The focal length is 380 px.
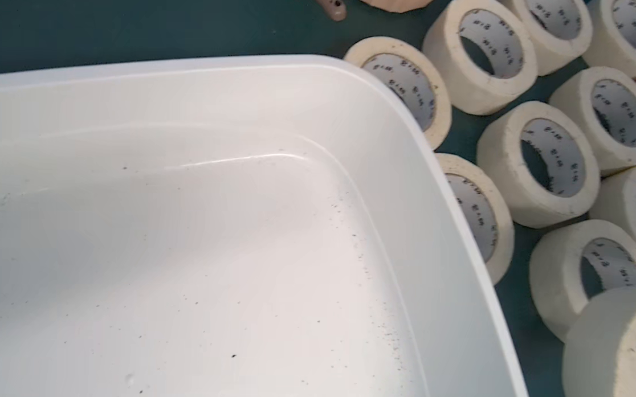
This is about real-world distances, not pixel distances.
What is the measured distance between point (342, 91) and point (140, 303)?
20.2 centimetres

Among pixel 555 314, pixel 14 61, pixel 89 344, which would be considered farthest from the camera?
pixel 555 314

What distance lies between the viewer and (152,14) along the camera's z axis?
12.61 inches

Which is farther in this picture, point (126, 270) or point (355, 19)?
point (355, 19)

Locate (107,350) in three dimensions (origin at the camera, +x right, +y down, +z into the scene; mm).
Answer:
(-141, 95, 239)

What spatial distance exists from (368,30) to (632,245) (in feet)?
1.06

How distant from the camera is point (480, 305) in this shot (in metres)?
0.26

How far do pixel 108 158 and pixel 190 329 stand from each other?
0.437 feet

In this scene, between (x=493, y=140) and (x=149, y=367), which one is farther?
(x=493, y=140)

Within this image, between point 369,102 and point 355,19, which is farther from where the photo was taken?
point 355,19

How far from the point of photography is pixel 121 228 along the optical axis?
262mm

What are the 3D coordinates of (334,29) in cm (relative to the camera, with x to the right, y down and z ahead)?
(1.4, -15.7, 39.1)

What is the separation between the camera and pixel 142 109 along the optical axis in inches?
9.83

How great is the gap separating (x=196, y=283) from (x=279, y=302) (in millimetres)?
65

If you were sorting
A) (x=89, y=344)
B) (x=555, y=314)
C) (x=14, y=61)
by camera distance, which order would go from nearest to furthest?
(x=89, y=344) < (x=14, y=61) < (x=555, y=314)

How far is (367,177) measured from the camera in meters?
0.32

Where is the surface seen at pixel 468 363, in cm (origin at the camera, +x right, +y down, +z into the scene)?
(10.1, 10.6, 27.7)

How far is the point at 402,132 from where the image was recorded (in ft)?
0.92

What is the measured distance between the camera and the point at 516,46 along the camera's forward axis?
1.436 ft

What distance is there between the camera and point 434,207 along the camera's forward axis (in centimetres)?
27.9

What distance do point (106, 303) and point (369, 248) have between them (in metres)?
0.21

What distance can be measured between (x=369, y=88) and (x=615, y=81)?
356mm

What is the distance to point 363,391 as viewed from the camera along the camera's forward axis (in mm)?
300
